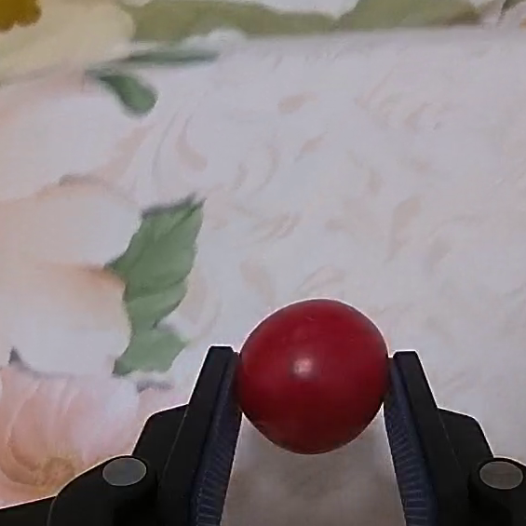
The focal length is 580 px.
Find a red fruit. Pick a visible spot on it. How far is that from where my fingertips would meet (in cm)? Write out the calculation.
Where the fingertips would meet: at (313, 371), depth ~ 13.1 cm
Red fruit: at (316, 362), depth ~ 10.8 cm
Ahead = object depth - fingertip depth = 10.8 - 13.1 = -2.3 cm
Right of the fingertips ~ 0.0 cm
Down from the fingertips ~ -0.8 cm
Total distance = sqrt(ahead**2 + right**2 + down**2) = sqrt((-2.3)**2 + 0.0**2 + (-0.8)**2) = 2.4 cm
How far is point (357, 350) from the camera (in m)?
0.112
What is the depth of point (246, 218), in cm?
21.3
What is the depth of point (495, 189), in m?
0.227
